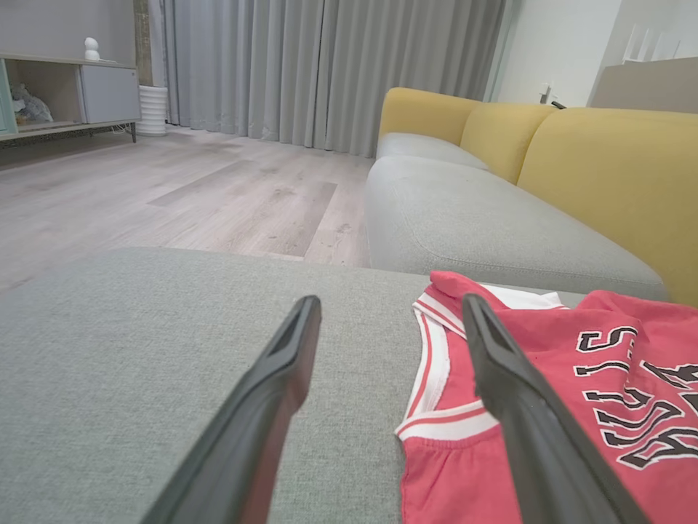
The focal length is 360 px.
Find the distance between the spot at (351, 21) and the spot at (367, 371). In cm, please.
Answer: 370.1 cm.
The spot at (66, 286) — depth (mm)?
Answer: 356 mm.
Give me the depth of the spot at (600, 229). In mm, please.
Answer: 950 mm.
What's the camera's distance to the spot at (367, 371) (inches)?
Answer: 10.1 in.
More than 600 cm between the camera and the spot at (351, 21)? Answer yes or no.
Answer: No.
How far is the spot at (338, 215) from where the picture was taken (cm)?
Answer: 179.6 cm.
